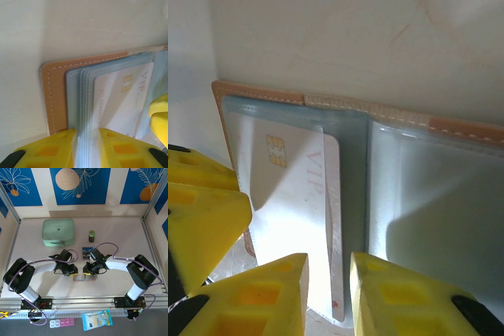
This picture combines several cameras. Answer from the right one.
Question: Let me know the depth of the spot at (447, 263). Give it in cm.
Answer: 8.2 cm

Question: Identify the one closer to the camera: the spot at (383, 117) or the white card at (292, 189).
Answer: the spot at (383, 117)

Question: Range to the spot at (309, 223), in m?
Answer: 0.103 m

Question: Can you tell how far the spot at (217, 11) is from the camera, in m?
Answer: 0.104 m

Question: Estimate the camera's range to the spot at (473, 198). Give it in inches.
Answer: 2.7 in

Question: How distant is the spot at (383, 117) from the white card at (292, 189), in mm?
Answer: 44 mm

